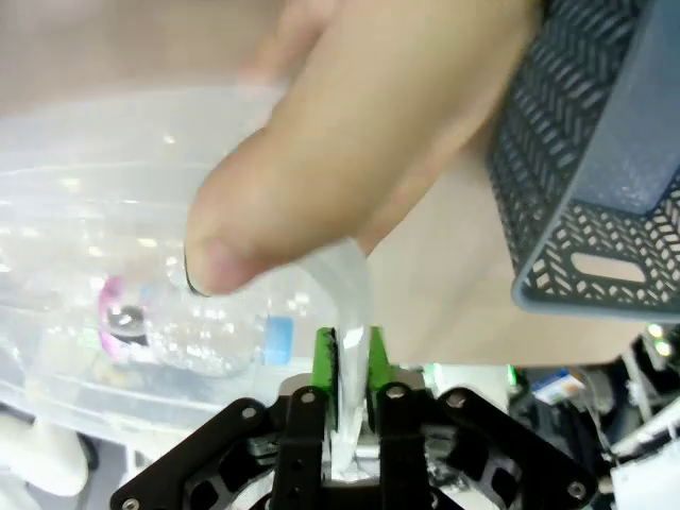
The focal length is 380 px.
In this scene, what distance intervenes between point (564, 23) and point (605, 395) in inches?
96.69

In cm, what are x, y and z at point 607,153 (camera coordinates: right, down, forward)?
(22.4, -9.2, 26.0)

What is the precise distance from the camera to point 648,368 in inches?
60.75

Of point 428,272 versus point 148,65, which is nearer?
point 148,65

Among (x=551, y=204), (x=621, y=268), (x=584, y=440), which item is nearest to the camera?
(x=551, y=204)

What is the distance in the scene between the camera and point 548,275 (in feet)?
0.796

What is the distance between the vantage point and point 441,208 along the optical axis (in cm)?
31.7

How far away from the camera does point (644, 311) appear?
0.227m

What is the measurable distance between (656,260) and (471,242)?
0.180 metres

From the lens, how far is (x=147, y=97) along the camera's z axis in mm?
248

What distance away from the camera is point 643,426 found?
45.52 inches

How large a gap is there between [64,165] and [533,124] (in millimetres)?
364

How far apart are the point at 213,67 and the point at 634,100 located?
32.1 centimetres

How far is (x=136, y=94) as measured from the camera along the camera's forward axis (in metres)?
0.245

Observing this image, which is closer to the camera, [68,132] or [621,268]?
[68,132]

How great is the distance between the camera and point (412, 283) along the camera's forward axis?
0.386m

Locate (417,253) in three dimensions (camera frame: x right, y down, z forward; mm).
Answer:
(72, -9, 356)
